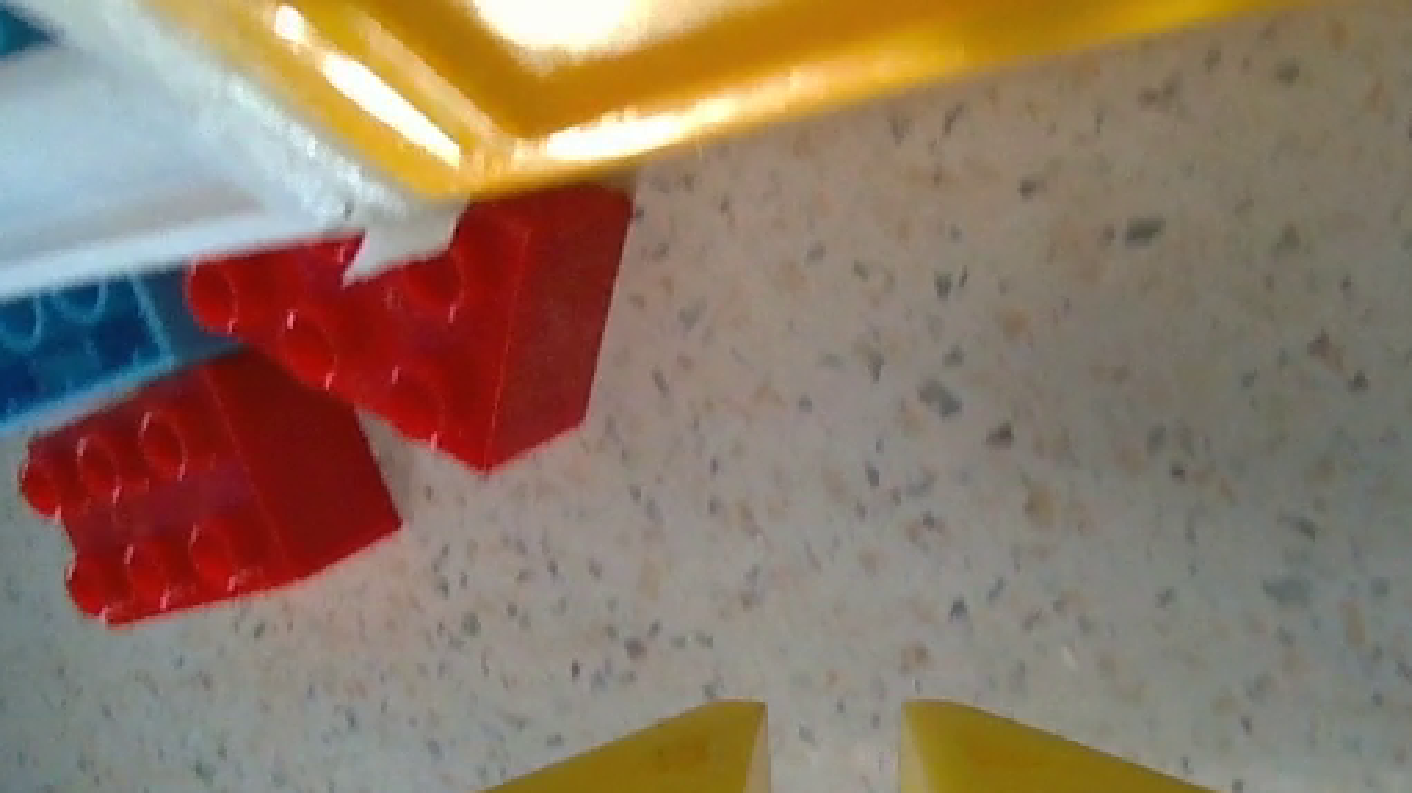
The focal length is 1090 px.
[INFO] width (the red lego located at [225, 482]): 31 mm
[INFO] the blue brick located at [17, 363] camera depth: 152 mm
